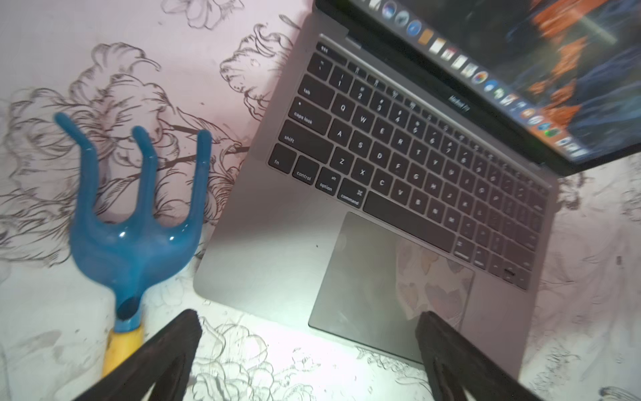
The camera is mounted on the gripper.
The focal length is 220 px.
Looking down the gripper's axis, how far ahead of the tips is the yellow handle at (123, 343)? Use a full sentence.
In the pointing direction, the distance still to close between the jaws and the yellow handle at (123, 343) is 0.7 in.

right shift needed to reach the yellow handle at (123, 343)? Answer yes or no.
No.

